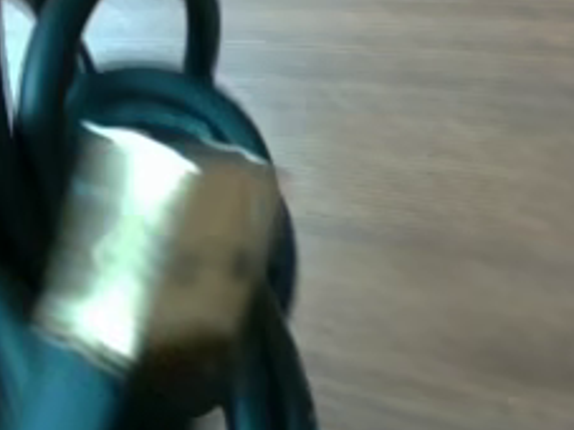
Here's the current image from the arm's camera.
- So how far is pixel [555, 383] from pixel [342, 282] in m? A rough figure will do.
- 0.08 m
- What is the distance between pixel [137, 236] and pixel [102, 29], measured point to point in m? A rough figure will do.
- 0.30 m
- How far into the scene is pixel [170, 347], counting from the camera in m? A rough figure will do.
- 0.08 m
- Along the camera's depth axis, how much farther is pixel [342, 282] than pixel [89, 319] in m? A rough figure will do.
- 0.23 m
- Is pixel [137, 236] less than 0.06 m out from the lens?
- No
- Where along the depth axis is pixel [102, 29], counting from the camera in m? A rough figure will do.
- 0.36 m
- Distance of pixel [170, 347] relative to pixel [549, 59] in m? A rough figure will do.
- 0.25 m
